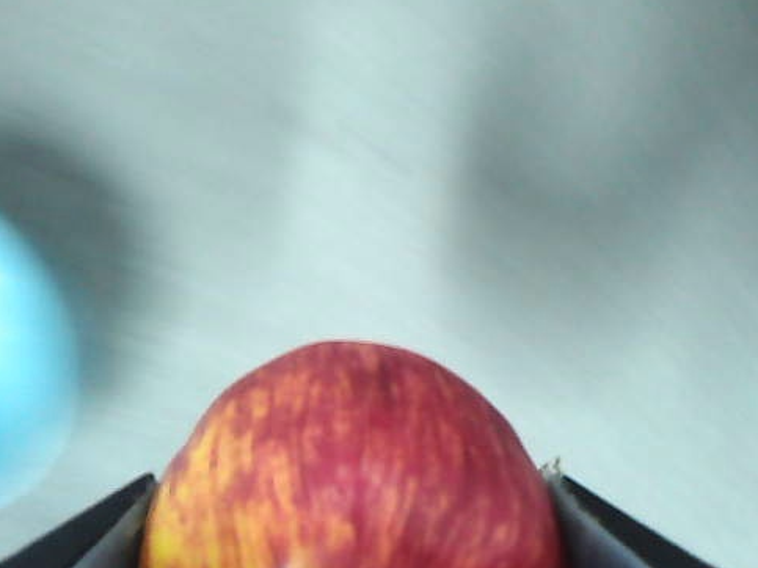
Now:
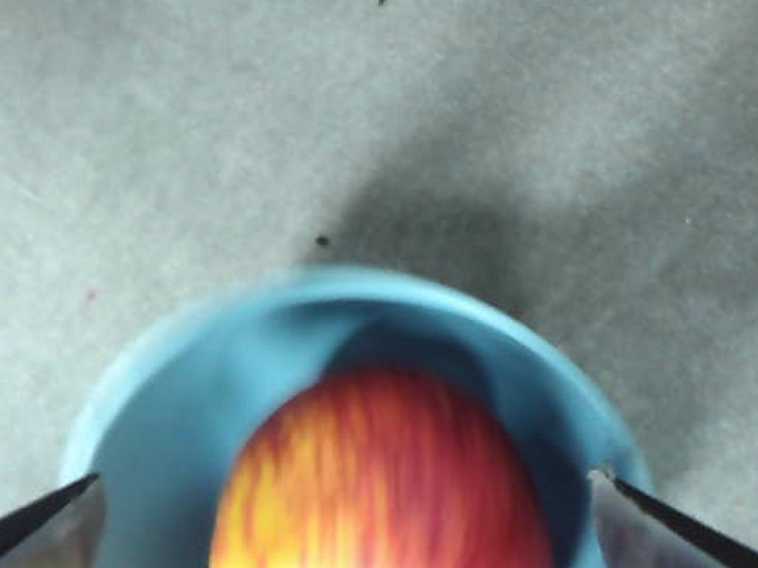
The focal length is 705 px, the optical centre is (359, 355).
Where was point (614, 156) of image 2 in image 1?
[26, 77]
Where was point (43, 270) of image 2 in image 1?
out of view
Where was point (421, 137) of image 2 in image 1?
out of view
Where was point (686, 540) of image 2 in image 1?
on the gripper
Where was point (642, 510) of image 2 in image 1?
on the gripper
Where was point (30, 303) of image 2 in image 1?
out of view
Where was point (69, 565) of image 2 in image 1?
on the gripper
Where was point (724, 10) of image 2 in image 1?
out of view
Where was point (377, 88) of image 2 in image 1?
out of view
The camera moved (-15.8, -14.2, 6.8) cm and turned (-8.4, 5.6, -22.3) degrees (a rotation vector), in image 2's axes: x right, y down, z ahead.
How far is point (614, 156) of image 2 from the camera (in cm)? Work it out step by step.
In image 1: (26, 77)
Lens distortion: small
Corrected for the turn = (26, 77) rotated by (8.4, -5.6, 22.3) degrees = (78, -204)
Shift in x = 78 − 614 = -536 px
Pixels from centre = 78 − 359 = -281 px
Depth = (focal length × move right − pixels from centre × move ahead) ÷ shift = (705 × (-15.8) − (-281) × 6.8) ÷ (-536) = (-11139 − (-1910.8)) ÷ (-536) = -9228.2 ÷ (-536) = 17.2 cm
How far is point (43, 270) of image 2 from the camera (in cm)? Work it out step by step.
In image 1: out of view, so can't triangulate
Depth ≈ 20.0 cm
